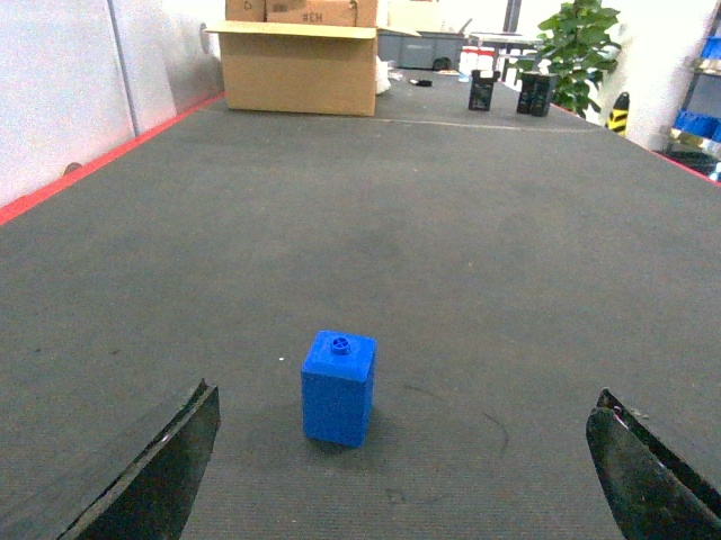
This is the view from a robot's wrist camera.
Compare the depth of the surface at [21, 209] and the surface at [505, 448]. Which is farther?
The surface at [21, 209].

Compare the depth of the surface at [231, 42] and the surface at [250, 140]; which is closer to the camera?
The surface at [250, 140].

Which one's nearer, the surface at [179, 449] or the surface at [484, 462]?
The surface at [179, 449].

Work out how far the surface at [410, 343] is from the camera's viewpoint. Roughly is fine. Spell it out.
Forty-four centimetres.

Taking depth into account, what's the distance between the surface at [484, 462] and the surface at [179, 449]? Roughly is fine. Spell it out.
Twenty-nine centimetres.

